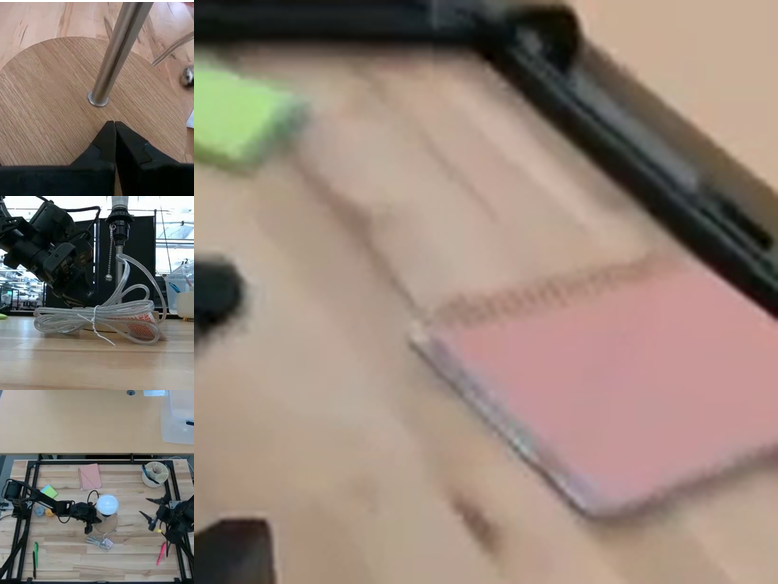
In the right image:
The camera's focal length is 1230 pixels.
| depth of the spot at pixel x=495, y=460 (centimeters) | 47.7 |
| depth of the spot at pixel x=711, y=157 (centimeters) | 78.0 |
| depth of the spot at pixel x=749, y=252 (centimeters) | 66.2 |
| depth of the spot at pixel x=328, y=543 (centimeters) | 42.0 |
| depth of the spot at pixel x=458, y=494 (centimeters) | 45.5 |
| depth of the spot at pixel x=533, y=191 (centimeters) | 68.2 |
